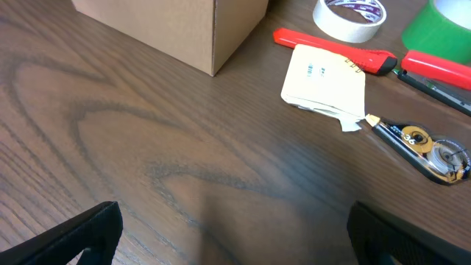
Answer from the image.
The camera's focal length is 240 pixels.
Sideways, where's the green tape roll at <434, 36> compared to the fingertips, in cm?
23.6 cm right
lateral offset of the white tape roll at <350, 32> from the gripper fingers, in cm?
14.5 cm right
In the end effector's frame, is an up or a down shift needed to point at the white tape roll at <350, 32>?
up
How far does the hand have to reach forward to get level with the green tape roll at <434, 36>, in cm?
23.1 cm
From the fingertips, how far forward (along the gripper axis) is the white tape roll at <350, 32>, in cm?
25.0 cm
